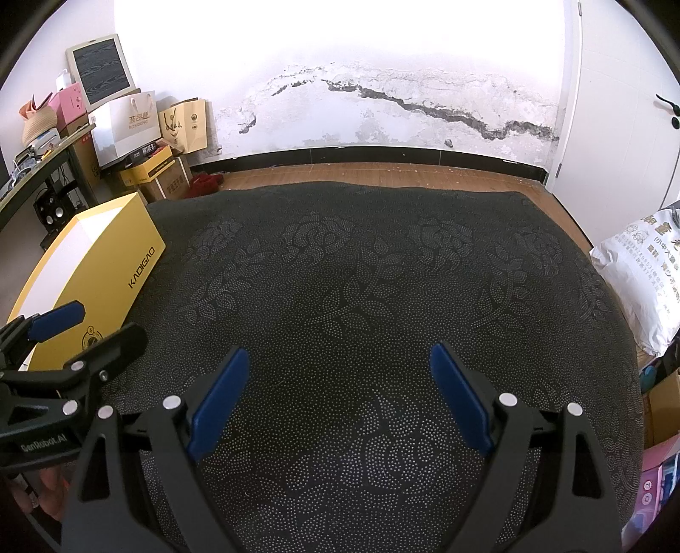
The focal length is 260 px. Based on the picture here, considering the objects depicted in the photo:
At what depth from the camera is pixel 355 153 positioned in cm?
144.6

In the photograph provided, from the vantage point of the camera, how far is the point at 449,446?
0.161 m

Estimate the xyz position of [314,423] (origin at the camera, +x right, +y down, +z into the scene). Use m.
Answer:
(-0.022, 0.114, 0.184)

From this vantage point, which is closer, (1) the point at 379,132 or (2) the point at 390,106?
(2) the point at 390,106

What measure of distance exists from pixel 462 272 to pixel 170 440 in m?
0.300

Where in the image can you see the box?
(111, 272)

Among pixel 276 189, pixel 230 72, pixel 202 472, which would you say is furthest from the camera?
pixel 230 72

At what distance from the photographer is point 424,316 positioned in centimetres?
24.4

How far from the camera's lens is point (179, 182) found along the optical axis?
1.282m

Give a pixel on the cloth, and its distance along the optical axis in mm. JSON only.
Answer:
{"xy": [383, 276], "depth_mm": 281}

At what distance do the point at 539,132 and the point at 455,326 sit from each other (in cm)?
175.2

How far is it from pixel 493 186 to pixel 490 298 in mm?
1383

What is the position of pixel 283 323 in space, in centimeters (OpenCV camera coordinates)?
(-5.7, 4.4, 24.9)

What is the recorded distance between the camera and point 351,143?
4.617ft

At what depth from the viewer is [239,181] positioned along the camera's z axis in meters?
1.460

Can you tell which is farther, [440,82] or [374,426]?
[440,82]

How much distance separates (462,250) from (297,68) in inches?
55.16

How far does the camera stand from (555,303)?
236mm

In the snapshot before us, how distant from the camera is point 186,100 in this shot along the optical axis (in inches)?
42.55
